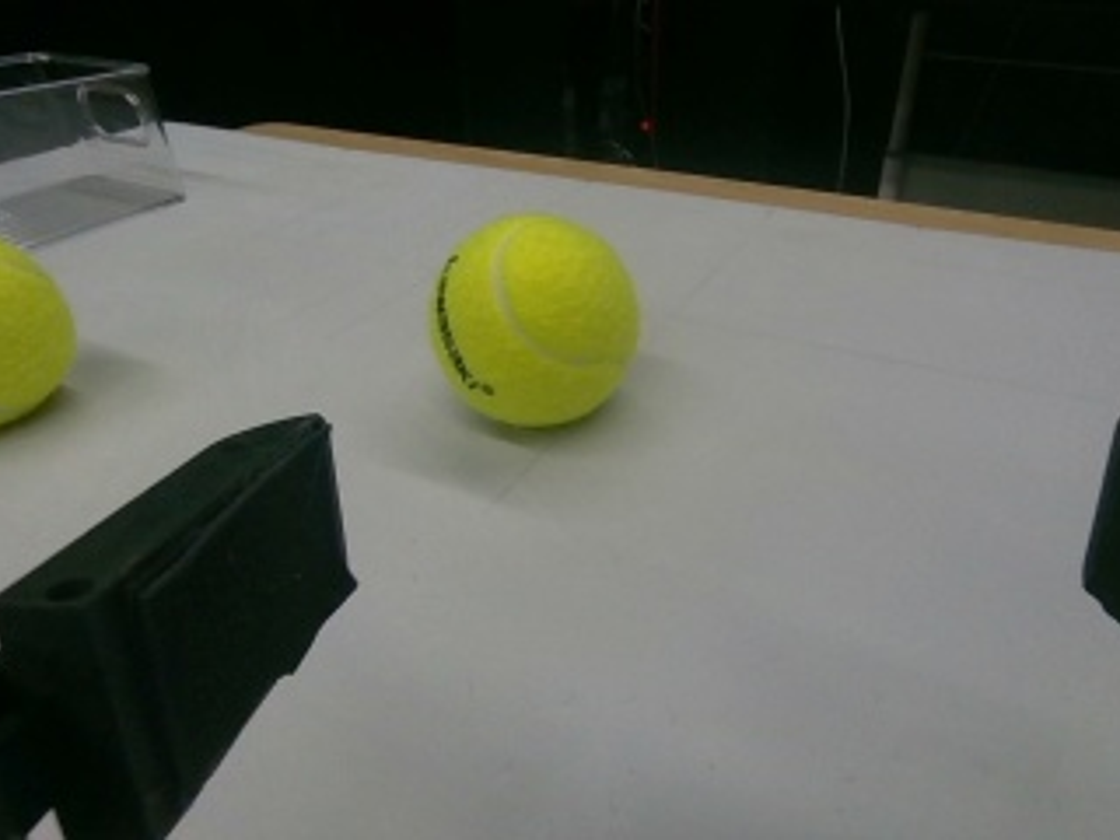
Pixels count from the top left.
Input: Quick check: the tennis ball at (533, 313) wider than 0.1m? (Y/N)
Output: N
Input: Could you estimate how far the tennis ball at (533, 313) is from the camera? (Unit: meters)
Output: 0.212
